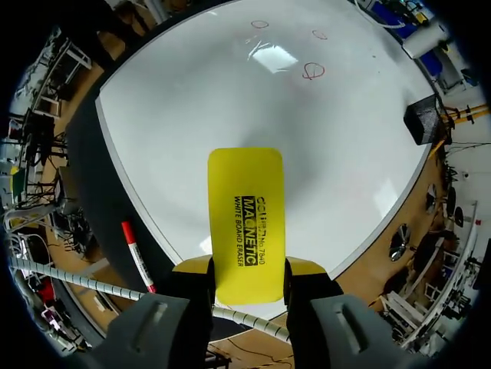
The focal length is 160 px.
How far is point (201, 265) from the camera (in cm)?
8.2
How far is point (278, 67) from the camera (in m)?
0.19
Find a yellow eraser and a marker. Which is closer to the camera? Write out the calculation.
Yellow eraser: at (246, 192), depth ~ 9.3 cm
Marker: at (126, 227), depth ~ 20.1 cm
Compare the depths: 9.3 < 20.1
Closer: yellow eraser
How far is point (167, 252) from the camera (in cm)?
20.4
